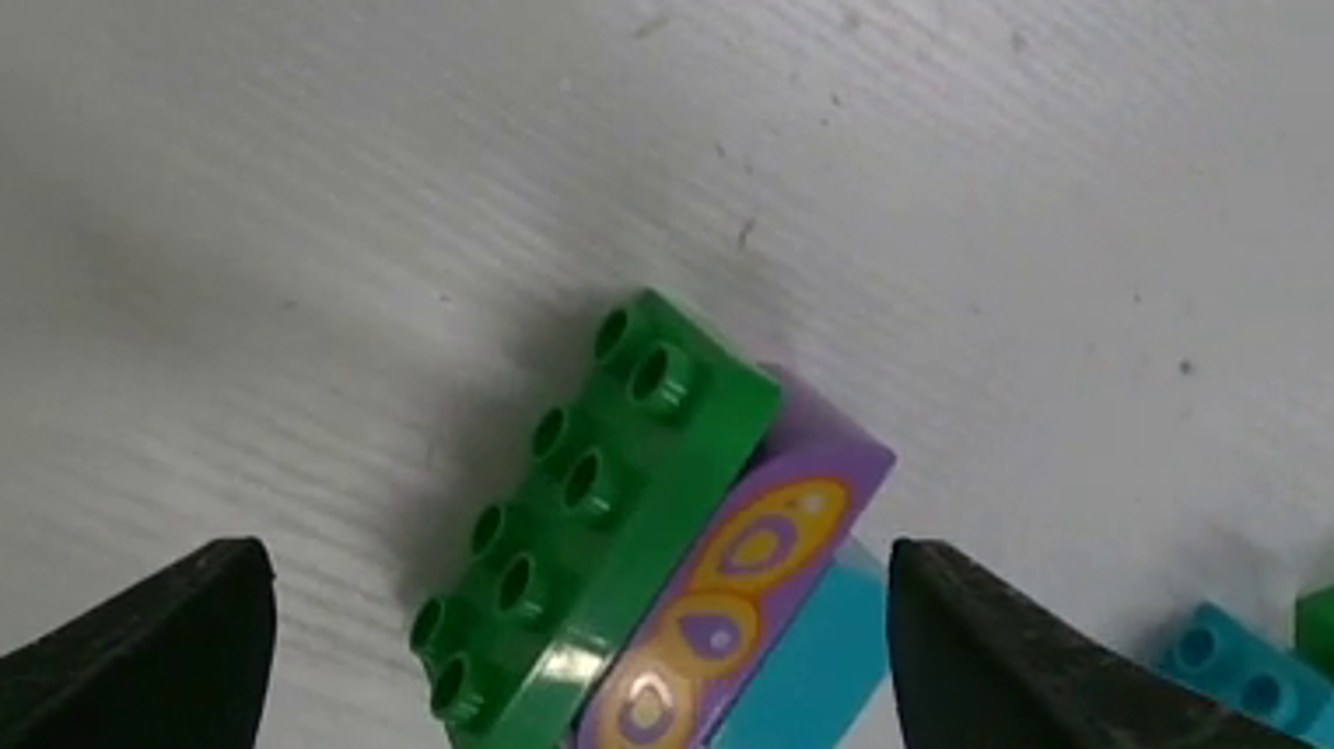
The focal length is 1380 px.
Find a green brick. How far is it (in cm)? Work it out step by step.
Pixel: (638, 453)
Opposite edges: (449, 729), (712, 336)
Size in pixels = √((712 - 449)² + (729 - 336)²) = 473 px
Actual size ≈ 6.0 cm
Depth = focal length × actual size / size in pixels = 1380 × 6.0 / 473 = 17.5 cm
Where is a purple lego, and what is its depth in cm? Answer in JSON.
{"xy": [772, 540], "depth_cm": 17.4}
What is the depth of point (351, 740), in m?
0.20
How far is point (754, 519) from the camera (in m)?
0.17
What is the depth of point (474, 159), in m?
0.18
